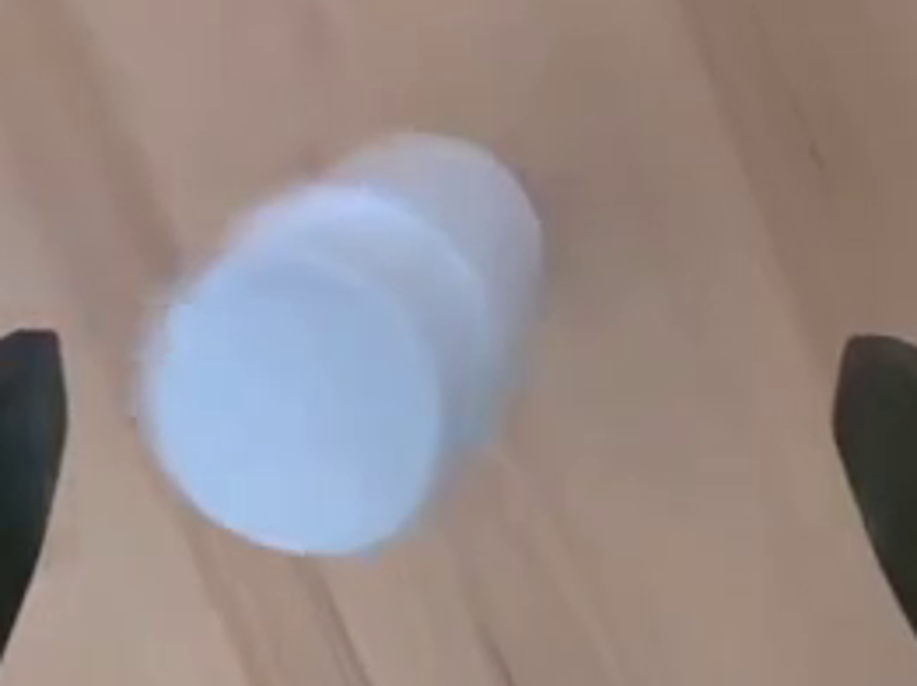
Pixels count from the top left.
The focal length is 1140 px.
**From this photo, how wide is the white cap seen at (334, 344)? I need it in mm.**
36 millimeters

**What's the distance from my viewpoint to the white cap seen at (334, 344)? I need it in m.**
0.124 meters

